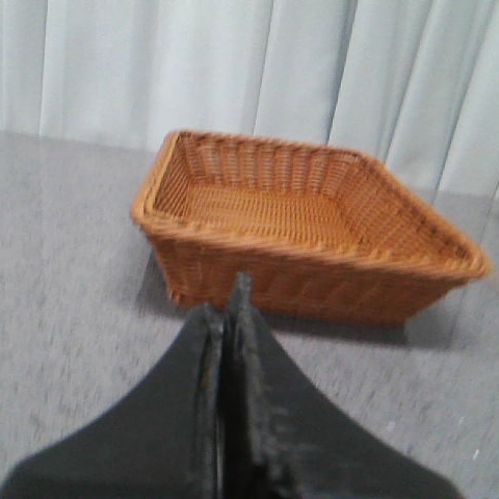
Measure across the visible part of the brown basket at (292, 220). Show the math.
True size ≈ 23.7 cm
Opposite edges: (132, 213), (474, 245)
Size in the image = √((474 - 132)² + (245 - 213)²) = 343 px
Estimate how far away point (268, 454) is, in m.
0.063
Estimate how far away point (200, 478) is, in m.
0.057
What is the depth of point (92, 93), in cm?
74.2
